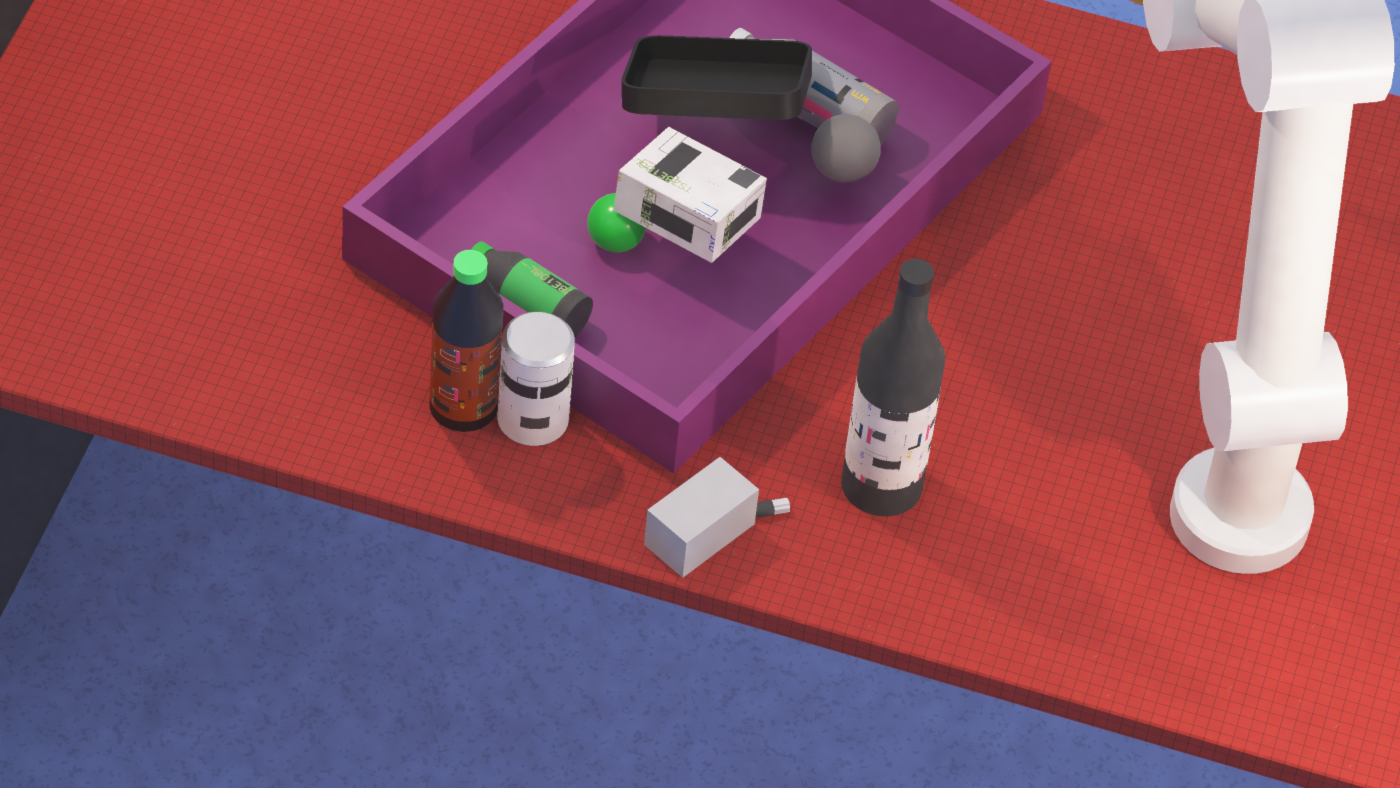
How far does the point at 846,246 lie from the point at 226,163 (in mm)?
612

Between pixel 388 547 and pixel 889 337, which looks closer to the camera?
pixel 889 337

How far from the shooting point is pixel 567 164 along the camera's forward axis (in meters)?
4.440

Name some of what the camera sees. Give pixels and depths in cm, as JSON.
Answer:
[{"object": "block", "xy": [701, 517], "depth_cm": 411.4}, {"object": "bottle", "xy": [535, 287], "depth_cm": 427.3}]

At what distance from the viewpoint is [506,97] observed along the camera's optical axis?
4.431 meters

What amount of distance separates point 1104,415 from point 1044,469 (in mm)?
91

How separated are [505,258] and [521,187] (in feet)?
0.476

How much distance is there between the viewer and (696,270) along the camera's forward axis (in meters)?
4.365

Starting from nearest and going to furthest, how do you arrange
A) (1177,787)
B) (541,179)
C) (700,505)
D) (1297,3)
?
(1297,3) < (700,505) < (541,179) < (1177,787)

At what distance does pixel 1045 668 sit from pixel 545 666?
3.487 feet

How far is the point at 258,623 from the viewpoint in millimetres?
5055

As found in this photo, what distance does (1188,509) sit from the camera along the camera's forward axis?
4181mm

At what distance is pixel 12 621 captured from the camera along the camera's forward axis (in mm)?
5033

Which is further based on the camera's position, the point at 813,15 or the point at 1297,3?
the point at 813,15

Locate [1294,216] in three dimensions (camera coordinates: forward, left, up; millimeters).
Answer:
(3919, -511, 152)

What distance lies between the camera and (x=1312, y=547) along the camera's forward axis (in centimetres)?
420.8

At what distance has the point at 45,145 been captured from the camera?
4411mm

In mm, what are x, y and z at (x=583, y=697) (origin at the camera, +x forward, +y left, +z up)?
(5022, 128, -334)
